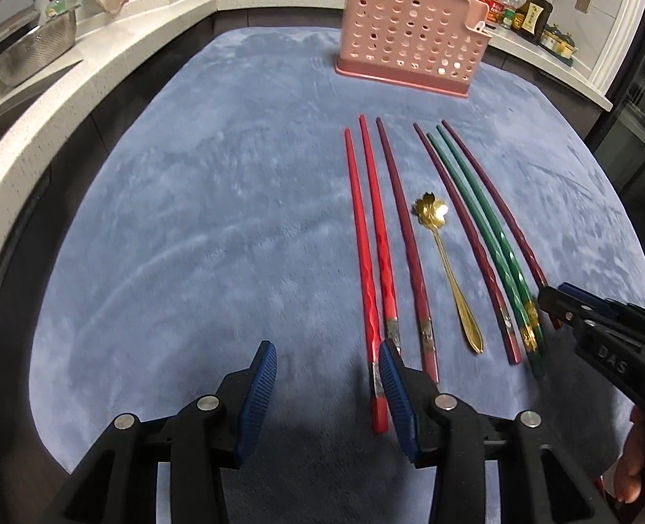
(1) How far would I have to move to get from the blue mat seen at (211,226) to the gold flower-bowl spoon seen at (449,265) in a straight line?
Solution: Close to 0.168 meters.
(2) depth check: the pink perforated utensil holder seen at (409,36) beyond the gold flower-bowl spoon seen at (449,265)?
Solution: yes
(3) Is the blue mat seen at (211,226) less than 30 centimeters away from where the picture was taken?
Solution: yes
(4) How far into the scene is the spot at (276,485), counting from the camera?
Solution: Depth: 0.120 meters.
